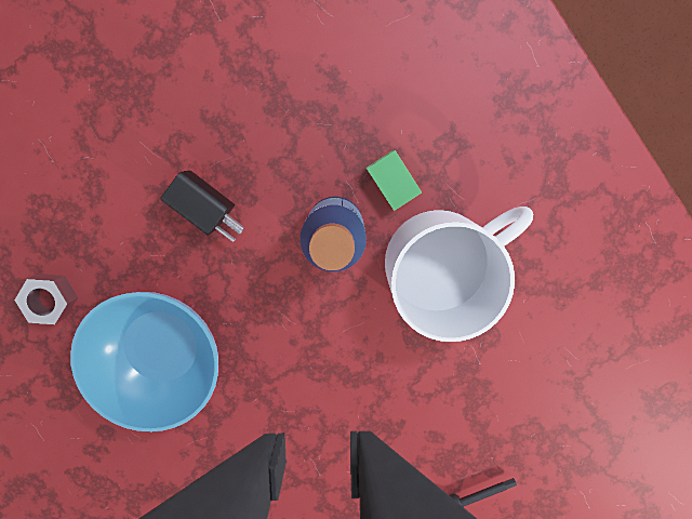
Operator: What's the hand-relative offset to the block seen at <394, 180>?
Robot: right by 4.4 cm / up by 6.1 cm / forward by 32.9 cm
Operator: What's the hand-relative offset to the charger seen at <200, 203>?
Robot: left by 11.0 cm / up by 4.2 cm / forward by 31.6 cm
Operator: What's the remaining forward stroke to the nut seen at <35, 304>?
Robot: 34.4 cm
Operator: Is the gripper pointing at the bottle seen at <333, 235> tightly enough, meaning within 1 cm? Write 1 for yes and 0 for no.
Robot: 0
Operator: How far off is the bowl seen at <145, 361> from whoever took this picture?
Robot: 51.0 cm
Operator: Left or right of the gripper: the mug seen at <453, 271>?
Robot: right
